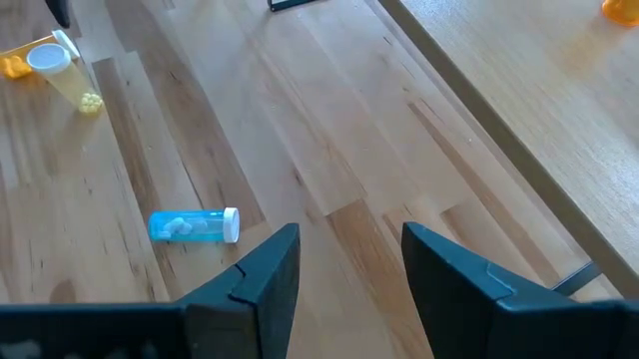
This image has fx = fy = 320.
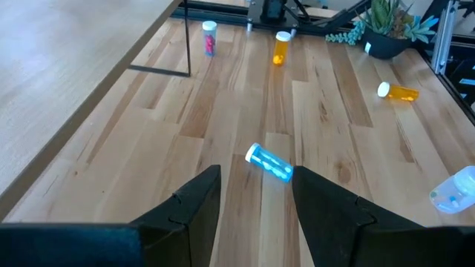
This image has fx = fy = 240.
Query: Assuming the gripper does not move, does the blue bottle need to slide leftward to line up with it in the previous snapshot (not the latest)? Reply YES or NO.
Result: NO
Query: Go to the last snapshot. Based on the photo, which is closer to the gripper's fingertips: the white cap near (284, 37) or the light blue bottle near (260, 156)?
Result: The light blue bottle
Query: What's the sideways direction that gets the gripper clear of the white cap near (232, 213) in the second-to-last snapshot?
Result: Right
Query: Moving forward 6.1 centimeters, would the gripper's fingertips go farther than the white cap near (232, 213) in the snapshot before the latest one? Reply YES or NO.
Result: NO
